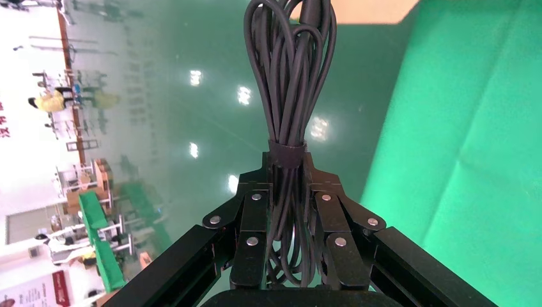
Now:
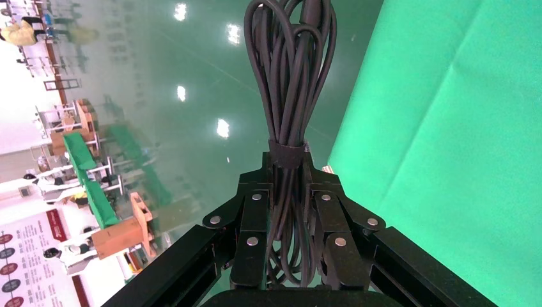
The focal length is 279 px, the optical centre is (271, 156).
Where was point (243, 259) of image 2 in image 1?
on the gripper
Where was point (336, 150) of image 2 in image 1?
hidden
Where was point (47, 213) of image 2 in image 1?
[53, 275]
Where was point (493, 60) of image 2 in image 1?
[495, 160]
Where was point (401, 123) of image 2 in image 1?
[415, 209]
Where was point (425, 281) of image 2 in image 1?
on the gripper
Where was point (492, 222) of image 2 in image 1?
out of view
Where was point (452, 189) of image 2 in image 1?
[475, 277]
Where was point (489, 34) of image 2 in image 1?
[487, 137]
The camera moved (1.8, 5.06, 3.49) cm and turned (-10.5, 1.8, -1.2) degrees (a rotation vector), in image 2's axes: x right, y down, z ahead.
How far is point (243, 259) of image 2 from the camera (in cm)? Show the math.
Match in image 1: it moves with the camera, so can't triangulate
Depth by eye ≈ 8.7 cm
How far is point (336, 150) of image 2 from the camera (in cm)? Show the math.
Match in image 1: hidden, so can't triangulate
Depth by eye ≈ 47.1 cm
